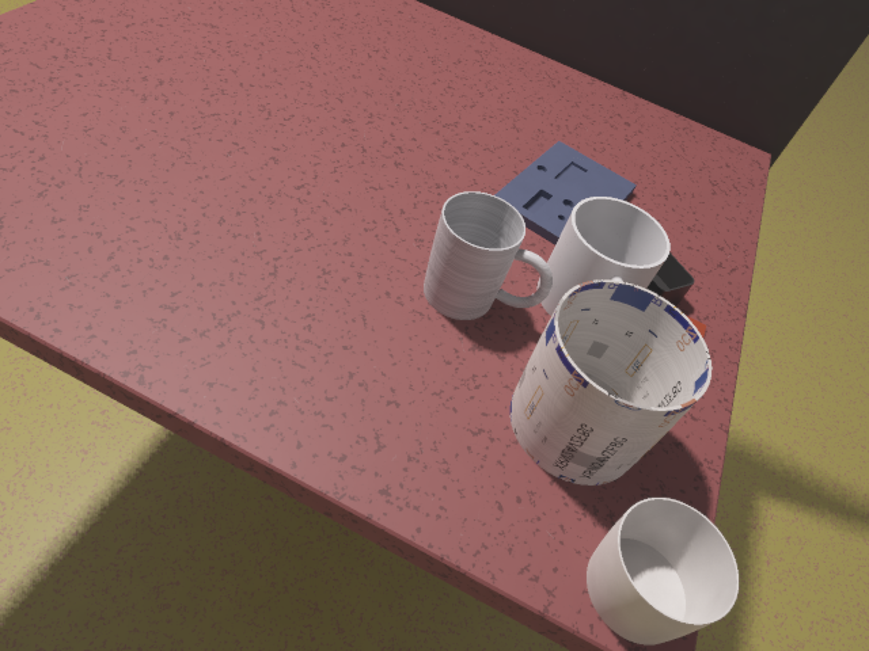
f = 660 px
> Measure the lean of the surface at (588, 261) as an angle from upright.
around 0 degrees
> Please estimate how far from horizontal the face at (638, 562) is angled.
around 0 degrees
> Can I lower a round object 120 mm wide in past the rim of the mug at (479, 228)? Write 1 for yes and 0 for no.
0
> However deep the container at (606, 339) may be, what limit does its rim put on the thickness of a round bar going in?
around 109 mm
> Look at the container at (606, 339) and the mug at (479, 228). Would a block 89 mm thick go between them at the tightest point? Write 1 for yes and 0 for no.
0
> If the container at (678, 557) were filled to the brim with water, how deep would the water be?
around 57 mm
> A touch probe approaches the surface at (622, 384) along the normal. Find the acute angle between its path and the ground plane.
around 3 degrees
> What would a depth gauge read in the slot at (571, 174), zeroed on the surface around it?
around 4 mm
